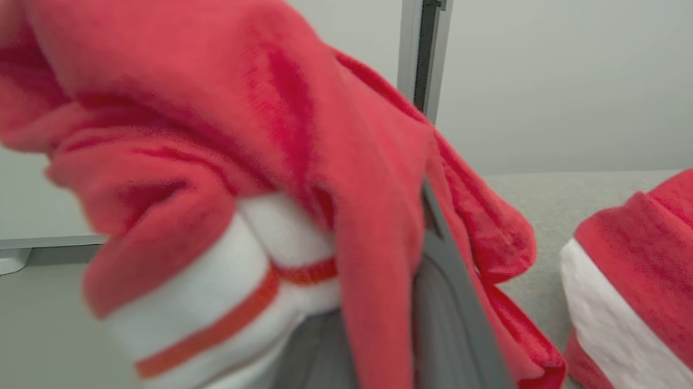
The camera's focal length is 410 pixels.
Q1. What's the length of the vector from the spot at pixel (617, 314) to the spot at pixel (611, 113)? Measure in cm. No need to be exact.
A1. 66 cm

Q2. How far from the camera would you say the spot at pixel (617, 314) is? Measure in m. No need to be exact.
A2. 0.19 m

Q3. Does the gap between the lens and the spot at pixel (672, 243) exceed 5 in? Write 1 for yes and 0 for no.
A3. 1

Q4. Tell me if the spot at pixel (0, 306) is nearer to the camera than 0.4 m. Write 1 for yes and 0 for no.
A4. 0

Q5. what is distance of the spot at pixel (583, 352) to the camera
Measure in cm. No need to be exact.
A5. 21 cm

